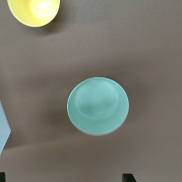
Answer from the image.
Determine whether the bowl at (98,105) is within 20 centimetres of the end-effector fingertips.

Nope

